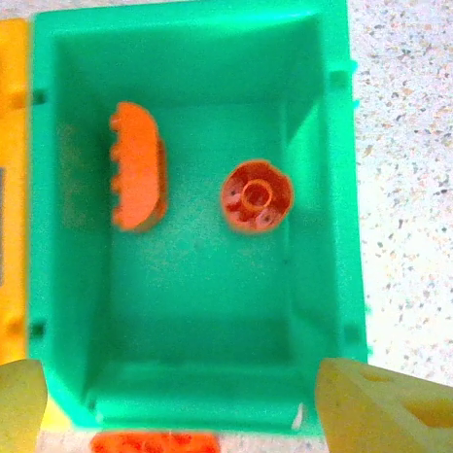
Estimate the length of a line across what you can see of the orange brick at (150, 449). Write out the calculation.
Physical size ≈ 6.9 cm
Edges: (91, 449), (220, 449)
Size in pixels = 220 - 91 = 129 px
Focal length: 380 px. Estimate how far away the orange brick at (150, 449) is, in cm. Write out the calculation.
Depth = focal length × physical size / size in pixels = 380 × 6.9 / 129 = 20.3 cm
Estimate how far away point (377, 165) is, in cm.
20.5
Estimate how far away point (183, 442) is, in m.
0.198
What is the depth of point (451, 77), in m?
0.203
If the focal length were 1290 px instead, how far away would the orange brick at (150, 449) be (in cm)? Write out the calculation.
Depth = focal length × physical size / size in pixels = 1290 × 6.9 / 129 = 69.0 cm
